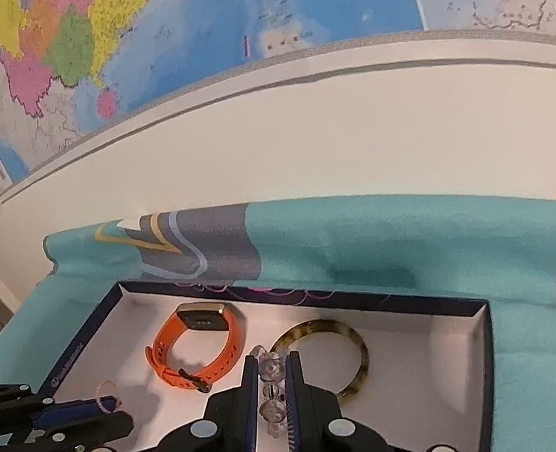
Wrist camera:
distance from camera to point (349, 301) (cm):
18.7
point (85, 161) distance from lens (cm):
34.7
point (407, 424) distance from lens (cm):
13.6
camera-to-point (241, 196) distance (cm):
29.3
point (79, 378) depth (cm):
21.8
point (345, 265) range from camera (cm):
25.5
depth at point (163, 131) (cm):
28.1
